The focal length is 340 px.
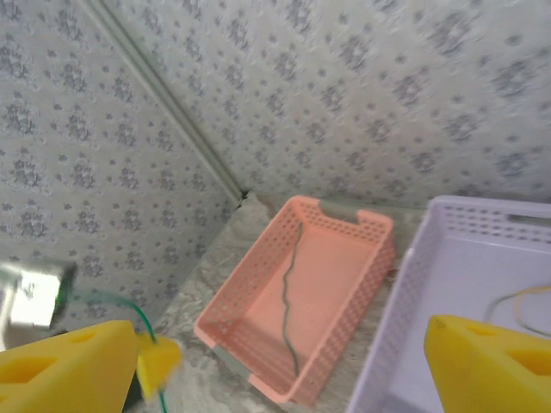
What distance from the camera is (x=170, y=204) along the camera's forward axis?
0.76 meters

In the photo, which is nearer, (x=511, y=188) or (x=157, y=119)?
(x=511, y=188)

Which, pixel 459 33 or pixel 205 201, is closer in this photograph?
pixel 459 33

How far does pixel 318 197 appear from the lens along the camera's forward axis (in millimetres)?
752

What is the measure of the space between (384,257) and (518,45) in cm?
30.5

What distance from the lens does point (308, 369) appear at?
409 millimetres

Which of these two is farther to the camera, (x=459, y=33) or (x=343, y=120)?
(x=343, y=120)

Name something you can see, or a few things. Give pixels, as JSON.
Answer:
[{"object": "dark green cable", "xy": [284, 297]}, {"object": "pink basket", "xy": [258, 374]}]

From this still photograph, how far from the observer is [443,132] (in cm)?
46.5

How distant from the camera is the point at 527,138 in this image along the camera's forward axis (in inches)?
16.18

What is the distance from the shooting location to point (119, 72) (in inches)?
25.40

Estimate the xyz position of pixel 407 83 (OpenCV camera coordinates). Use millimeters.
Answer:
(170, -160, 435)

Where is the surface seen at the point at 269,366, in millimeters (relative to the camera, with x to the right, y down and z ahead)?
(-12, 247, 516)

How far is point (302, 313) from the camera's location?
55.1cm

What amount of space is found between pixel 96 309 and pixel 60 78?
0.43m

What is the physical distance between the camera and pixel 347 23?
414 millimetres

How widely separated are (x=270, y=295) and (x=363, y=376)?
25.9cm

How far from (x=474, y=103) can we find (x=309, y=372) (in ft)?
1.28
